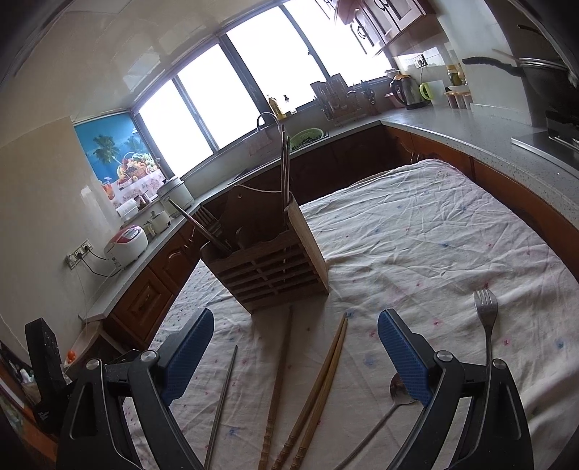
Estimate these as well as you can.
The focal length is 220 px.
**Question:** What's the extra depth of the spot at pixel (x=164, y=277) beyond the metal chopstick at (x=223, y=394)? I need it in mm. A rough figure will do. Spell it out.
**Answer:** eight hundred ninety-six millimetres

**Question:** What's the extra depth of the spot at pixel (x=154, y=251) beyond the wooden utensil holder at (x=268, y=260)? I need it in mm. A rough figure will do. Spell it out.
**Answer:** eight hundred fourteen millimetres

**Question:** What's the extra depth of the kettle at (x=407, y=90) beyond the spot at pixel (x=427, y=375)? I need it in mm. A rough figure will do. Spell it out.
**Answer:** nine hundred forty-four millimetres

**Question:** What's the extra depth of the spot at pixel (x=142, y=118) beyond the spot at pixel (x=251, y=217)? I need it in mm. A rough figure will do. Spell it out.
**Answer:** one thousand five hundred twenty-four millimetres

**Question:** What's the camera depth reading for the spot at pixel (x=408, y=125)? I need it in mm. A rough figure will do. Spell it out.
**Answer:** seven hundred twenty-one millimetres

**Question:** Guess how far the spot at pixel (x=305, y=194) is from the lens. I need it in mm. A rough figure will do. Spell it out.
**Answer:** one thousand four hundred seventy-two millimetres

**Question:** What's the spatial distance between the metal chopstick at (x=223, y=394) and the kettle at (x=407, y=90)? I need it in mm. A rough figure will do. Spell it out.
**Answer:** one thousand six hundred twenty-five millimetres

